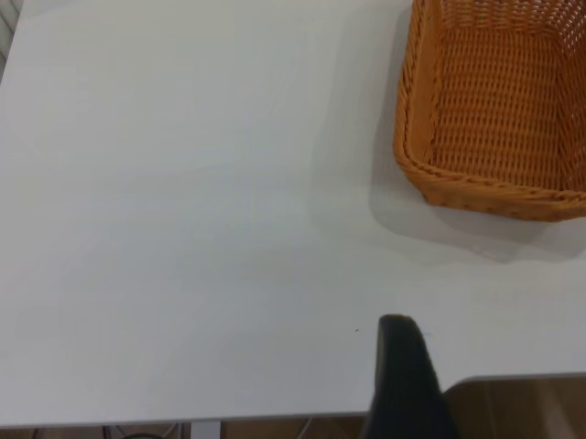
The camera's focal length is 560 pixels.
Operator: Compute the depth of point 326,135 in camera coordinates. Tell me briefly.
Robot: That's 0.57 m.
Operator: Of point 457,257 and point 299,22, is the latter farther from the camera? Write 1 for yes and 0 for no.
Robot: 1
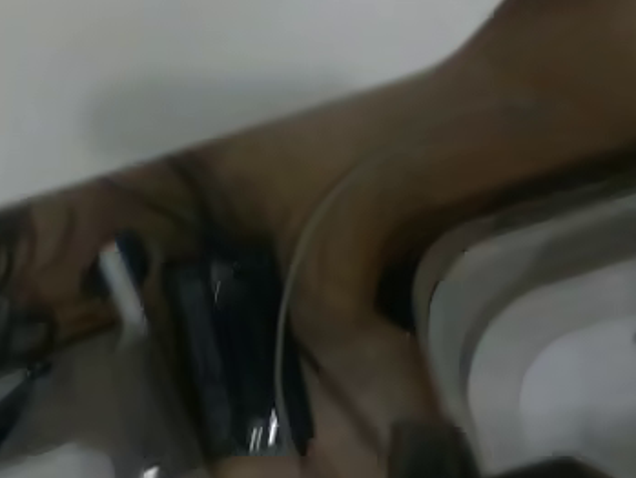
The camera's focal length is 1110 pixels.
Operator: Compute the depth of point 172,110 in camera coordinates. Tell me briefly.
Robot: That's 0.40 m.
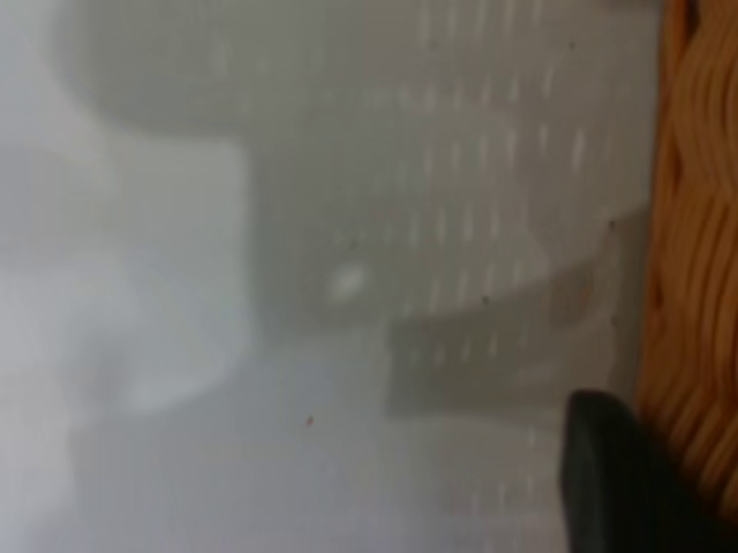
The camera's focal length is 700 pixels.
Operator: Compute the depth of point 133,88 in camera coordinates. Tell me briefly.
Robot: That's 0.13 m.
